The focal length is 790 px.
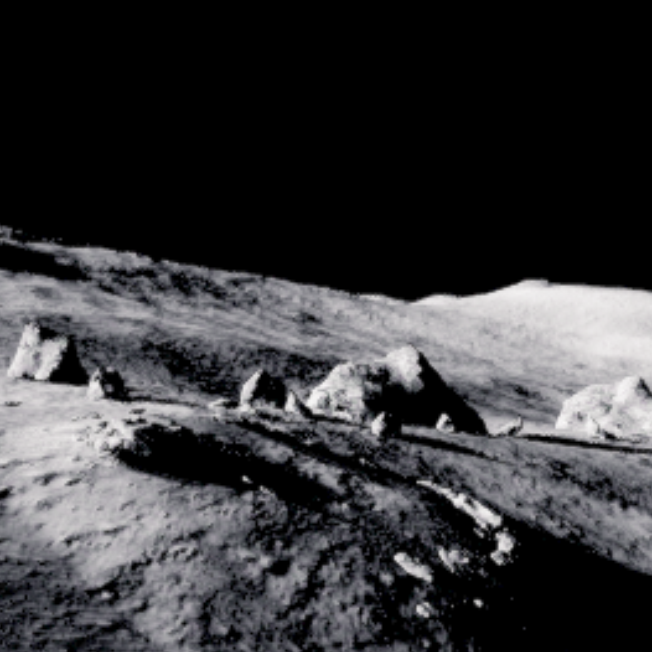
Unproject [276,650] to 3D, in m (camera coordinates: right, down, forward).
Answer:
(-1.03, 6.09, 14.86)

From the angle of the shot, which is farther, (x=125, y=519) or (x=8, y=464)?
(x=8, y=464)

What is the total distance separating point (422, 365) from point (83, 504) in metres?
52.0

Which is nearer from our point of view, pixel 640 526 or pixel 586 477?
pixel 640 526

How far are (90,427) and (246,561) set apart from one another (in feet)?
29.3

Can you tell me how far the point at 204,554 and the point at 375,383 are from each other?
48.5m

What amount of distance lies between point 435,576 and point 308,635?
5.07 meters

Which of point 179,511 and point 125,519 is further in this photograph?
point 179,511

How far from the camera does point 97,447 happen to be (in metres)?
22.6

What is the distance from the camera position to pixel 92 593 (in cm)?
1451

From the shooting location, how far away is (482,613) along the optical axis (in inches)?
800

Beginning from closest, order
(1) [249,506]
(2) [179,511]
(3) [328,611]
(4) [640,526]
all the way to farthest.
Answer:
1. (3) [328,611]
2. (2) [179,511]
3. (1) [249,506]
4. (4) [640,526]

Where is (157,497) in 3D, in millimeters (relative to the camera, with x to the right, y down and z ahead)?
(-4547, 4579, 20476)

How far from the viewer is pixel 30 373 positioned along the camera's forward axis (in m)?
59.6

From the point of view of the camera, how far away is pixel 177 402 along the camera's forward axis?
52474mm

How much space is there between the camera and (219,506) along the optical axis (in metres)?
21.1

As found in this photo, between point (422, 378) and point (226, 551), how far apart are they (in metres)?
50.3

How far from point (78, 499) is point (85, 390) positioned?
37.3m

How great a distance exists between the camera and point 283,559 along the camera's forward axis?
19.2 m

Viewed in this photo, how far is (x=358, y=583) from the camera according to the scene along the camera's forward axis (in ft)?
63.2

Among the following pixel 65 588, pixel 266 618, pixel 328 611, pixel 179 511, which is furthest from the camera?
pixel 179 511

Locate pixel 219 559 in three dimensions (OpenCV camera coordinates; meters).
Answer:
(-2.54, 5.37, 17.98)

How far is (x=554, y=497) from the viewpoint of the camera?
4141 centimetres
